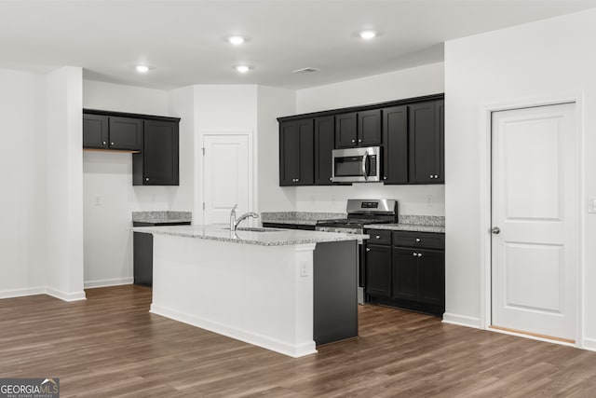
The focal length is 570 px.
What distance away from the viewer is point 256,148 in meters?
7.76

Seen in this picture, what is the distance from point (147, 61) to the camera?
254 inches

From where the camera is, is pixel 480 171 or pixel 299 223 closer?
pixel 480 171

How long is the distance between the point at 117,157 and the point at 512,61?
5241 millimetres

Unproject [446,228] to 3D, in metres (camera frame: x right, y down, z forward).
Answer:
(1.45, 0.29, 5.54)

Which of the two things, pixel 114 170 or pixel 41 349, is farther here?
pixel 114 170

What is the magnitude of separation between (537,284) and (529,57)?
6.48ft

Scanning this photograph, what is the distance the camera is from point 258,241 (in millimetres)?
4188

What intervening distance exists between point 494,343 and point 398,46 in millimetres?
3001

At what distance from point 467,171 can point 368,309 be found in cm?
185

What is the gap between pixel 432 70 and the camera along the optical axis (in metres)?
6.57

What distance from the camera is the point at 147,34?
5332 millimetres

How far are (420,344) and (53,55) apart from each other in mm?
4835

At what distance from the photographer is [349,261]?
4.85 metres

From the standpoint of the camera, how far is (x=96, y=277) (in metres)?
7.64

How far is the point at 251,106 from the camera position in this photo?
777 centimetres

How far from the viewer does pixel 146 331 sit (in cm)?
514

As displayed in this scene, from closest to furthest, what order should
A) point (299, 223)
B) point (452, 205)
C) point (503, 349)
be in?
point (503, 349)
point (452, 205)
point (299, 223)

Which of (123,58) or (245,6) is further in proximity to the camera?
(123,58)

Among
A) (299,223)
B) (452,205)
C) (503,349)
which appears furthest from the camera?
(299,223)

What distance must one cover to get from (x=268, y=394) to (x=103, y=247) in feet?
16.2

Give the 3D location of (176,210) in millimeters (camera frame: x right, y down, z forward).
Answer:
(-1744, 160, 8125)

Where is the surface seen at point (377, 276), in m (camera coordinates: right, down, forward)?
(0.88, 0.86, 6.29)
